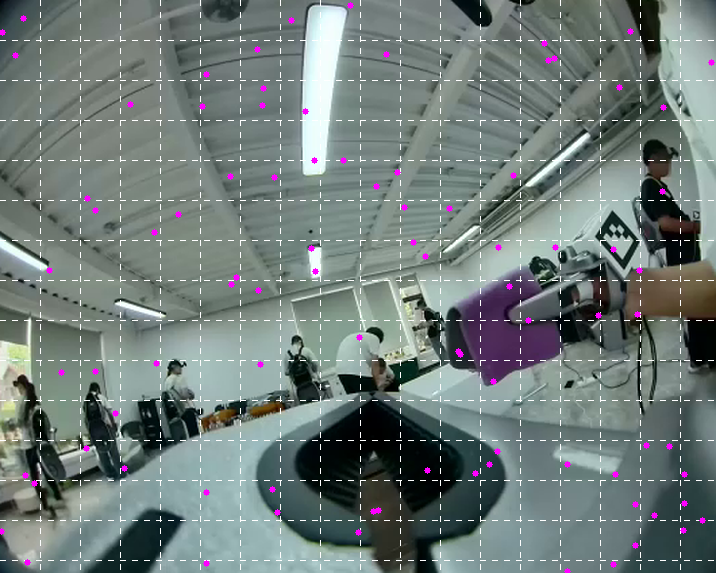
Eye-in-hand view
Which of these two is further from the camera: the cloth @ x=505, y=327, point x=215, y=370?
Point x=215, y=370 is more distant.
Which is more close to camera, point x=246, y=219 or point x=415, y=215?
Point x=246, y=219 is closest.
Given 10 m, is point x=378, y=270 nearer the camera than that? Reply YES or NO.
YES
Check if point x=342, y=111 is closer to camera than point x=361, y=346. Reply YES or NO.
YES
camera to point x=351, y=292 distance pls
5.05 m or so.
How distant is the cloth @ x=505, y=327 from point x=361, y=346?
About 2.16 m, straight-line.
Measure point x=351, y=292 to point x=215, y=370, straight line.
~3.67 m
